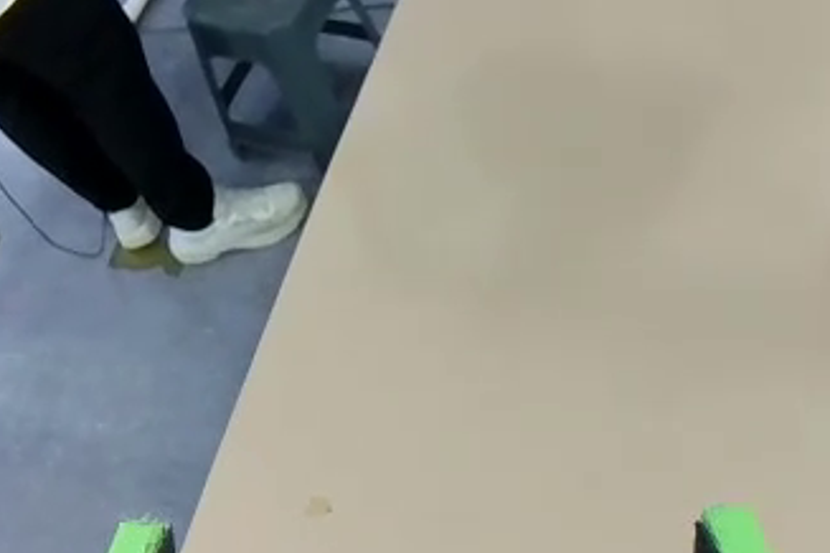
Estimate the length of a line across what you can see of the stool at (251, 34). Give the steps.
True size ≈ 31.8 cm
Edges: (183, 6), (329, 67)
Size in pixels = √((329 - 183)² + (67 - 6)²) = 158 px
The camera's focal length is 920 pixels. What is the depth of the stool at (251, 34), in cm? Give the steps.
Depth = focal length × true size / size in pixels = 920 × 31.8 / 158 = 185.2 cm
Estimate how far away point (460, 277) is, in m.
0.790
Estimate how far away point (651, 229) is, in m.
0.779
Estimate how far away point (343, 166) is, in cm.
87.2
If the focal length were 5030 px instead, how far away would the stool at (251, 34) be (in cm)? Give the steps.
Depth = focal length × true size / size in pixels = 5030 × 31.8 / 158 = 1012.4 cm
